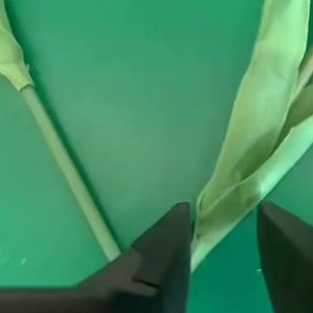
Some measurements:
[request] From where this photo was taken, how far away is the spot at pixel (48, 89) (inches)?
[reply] 5.7 in.
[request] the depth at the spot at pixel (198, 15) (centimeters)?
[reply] 13.3 cm.
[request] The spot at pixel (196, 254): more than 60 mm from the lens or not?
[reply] Yes.
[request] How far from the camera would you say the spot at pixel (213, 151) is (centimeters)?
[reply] 12.4 cm.
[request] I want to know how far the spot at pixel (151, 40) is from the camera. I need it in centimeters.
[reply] 13.7 cm.
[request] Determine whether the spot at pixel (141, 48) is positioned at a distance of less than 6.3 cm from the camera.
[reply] No.
